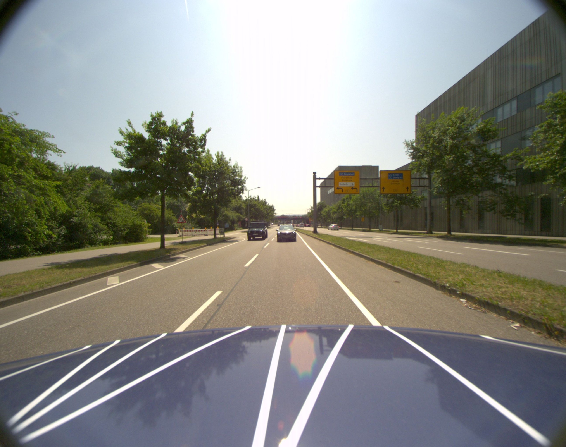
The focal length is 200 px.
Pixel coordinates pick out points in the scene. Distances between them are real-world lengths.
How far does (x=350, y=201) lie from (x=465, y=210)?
3010 centimetres

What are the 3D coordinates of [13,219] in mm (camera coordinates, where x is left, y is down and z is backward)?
(14114, -351, -10366)

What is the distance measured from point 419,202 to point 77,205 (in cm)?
3945

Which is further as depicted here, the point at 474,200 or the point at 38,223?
the point at 474,200

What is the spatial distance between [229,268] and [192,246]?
29.4ft

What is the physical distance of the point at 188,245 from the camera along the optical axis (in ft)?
53.5

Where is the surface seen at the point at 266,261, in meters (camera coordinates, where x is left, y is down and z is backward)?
(0.79, 1.60, -8.87)

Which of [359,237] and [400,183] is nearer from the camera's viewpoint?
[359,237]

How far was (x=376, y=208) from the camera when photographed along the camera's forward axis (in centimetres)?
3844

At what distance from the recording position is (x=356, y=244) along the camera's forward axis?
12162mm

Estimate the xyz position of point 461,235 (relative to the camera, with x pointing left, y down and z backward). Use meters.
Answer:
(-21.25, 1.17, -23.83)

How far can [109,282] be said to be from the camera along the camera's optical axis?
6286 millimetres

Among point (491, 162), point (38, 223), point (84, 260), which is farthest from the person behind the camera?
point (491, 162)

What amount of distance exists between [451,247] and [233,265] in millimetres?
14220

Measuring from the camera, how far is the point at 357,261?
326 inches

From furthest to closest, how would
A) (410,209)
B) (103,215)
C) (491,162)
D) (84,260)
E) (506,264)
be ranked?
(410,209), (103,215), (491,162), (84,260), (506,264)

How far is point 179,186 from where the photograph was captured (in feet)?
39.3

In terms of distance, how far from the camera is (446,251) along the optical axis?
35.6 ft

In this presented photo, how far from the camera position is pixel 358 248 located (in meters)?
10.6

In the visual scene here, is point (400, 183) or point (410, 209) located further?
point (410, 209)

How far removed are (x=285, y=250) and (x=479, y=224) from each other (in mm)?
28652

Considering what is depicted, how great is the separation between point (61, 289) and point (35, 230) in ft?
37.5

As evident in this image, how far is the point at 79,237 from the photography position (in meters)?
17.1
